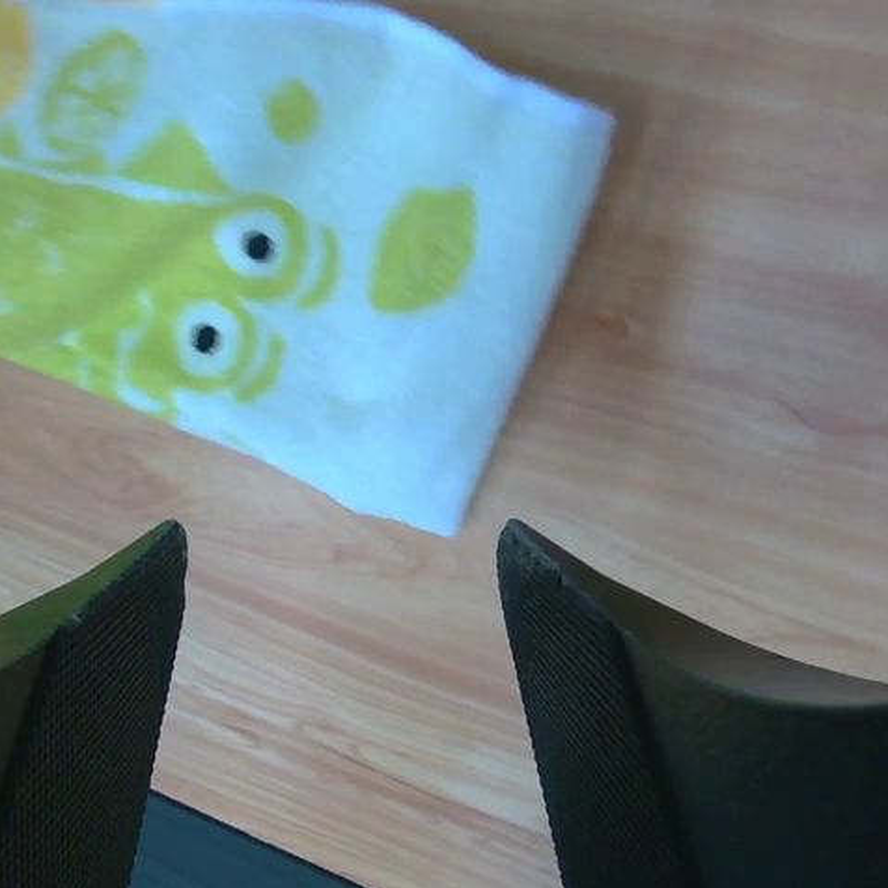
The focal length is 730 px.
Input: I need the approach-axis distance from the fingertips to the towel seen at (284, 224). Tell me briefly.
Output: The gripper's remaining advance to be level with the towel seen at (284, 224) is 0.104 m.
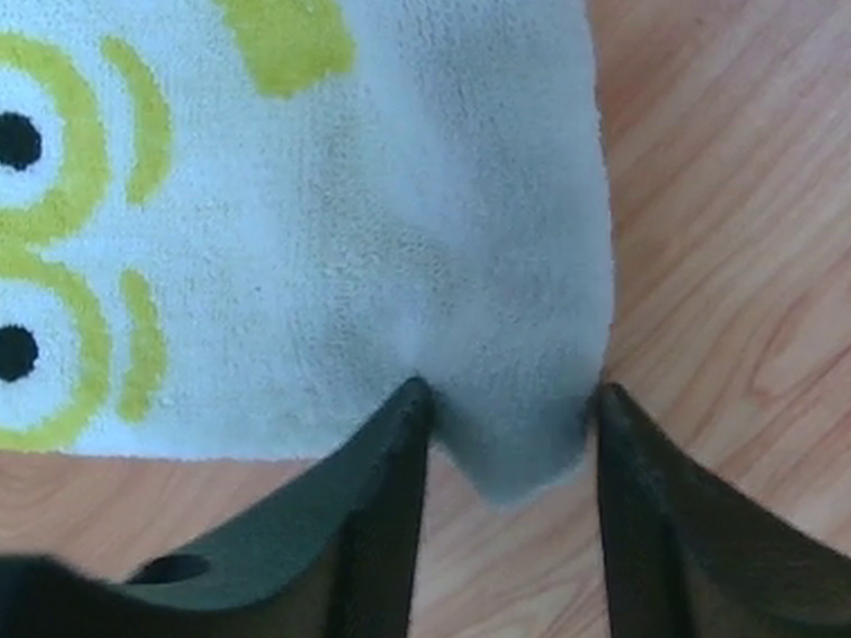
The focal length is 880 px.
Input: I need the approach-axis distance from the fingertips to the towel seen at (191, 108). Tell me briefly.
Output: The gripper's remaining advance to be level with the towel seen at (191, 108) is 0.027 m.
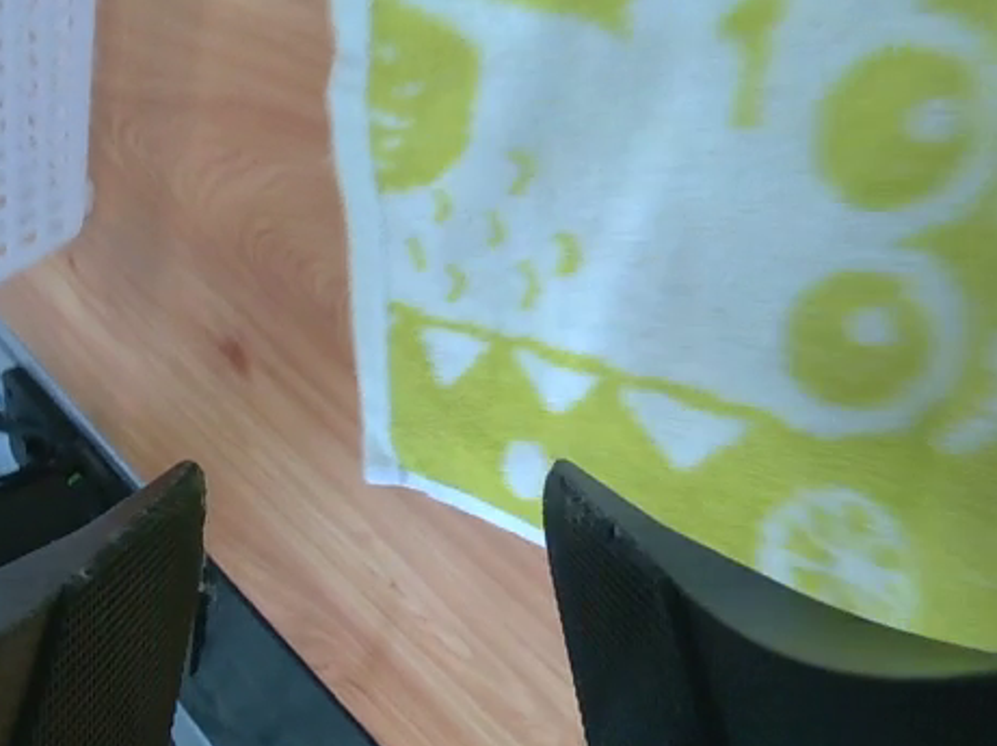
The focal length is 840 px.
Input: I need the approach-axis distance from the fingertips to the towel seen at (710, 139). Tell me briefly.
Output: The gripper's remaining advance to be level with the towel seen at (710, 139) is 0.055 m.
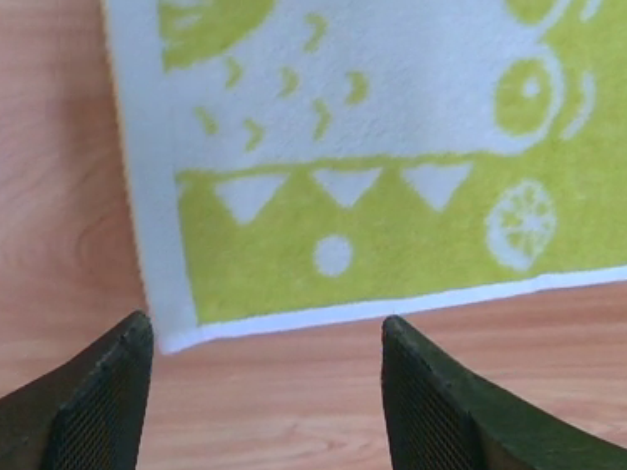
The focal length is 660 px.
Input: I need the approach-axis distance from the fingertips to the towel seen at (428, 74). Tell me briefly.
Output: The gripper's remaining advance to be level with the towel seen at (428, 74) is 0.101 m.
